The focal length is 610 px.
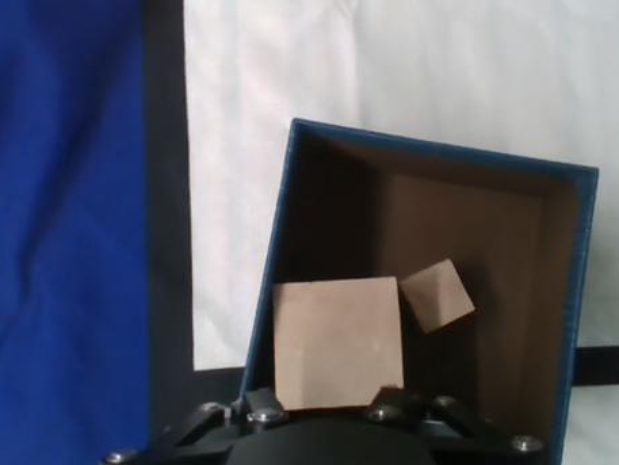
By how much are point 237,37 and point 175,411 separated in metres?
0.220

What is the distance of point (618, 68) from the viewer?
0.359m

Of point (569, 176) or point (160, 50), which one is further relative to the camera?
point (160, 50)

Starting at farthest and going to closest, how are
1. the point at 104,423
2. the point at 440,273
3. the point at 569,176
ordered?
the point at 104,423 > the point at 440,273 > the point at 569,176

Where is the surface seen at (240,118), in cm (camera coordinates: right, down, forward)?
(-4.1, -6.7, 36.4)

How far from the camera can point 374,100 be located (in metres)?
0.363

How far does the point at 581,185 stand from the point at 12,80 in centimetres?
31.1

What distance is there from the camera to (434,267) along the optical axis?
32.0 cm

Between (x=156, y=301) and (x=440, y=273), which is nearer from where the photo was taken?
(x=440, y=273)

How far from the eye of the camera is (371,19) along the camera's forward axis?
1.209ft

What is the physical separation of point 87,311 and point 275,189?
12.6 cm

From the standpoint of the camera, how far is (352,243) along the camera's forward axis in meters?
0.351

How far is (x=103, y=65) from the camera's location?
0.366 meters

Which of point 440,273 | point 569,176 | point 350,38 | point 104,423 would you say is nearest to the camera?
point 569,176

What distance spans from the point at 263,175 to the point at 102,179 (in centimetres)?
9.3

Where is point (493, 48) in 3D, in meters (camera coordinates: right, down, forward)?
(0.111, -0.111, 0.364)

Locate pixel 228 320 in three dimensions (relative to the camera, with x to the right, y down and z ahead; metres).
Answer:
(-0.046, 0.050, 0.350)

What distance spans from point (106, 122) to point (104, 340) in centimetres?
12.6

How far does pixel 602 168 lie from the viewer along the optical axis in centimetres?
35.3

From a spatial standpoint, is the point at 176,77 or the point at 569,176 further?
the point at 176,77

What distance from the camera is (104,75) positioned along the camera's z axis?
0.366 meters

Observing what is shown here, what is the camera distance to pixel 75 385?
34.8 centimetres

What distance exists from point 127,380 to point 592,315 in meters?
0.265
